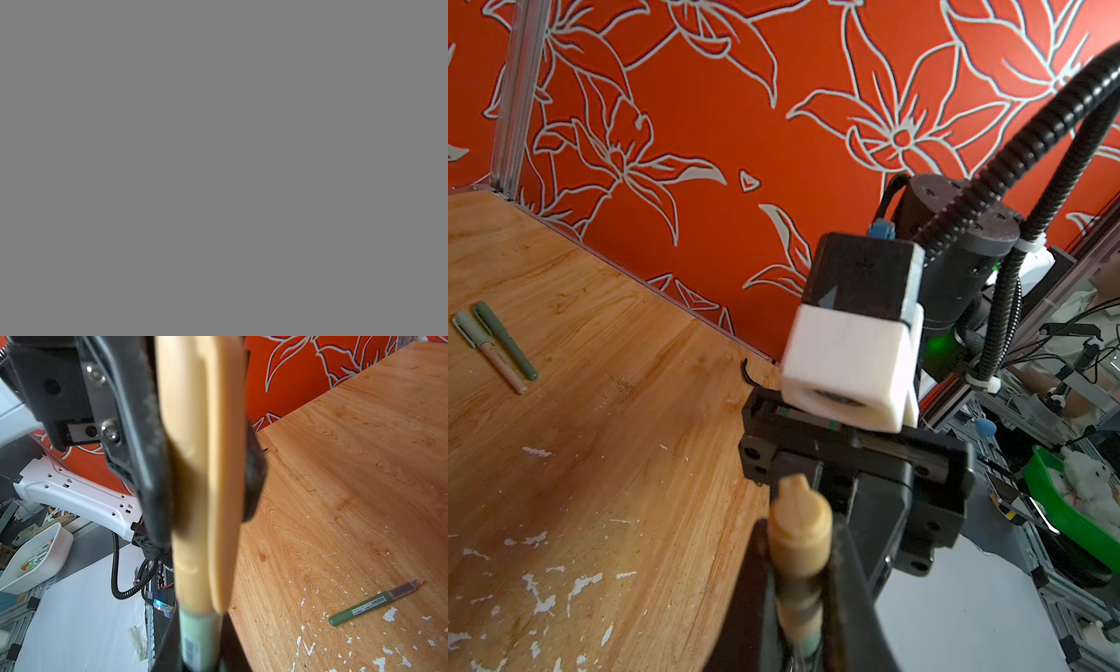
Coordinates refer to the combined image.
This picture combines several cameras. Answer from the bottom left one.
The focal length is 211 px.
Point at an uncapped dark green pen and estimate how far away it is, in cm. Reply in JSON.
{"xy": [375, 602], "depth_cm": 27.1}
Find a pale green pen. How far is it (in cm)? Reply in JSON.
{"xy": [197, 635], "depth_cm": 5.7}
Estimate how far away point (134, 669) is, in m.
0.368
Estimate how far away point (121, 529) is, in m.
0.354
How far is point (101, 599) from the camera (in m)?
0.506
